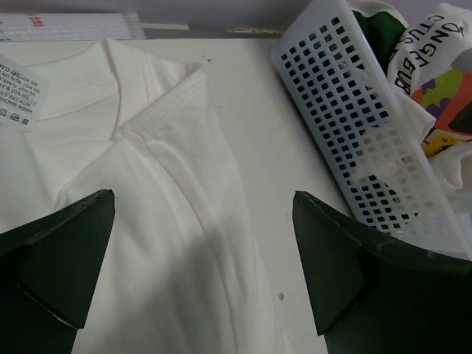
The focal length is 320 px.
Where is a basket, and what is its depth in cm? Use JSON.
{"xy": [330, 72], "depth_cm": 33.8}
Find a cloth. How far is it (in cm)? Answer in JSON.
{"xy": [129, 126], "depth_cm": 18.8}
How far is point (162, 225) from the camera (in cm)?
18.0
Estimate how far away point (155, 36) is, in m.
0.243
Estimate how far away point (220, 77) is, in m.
0.284
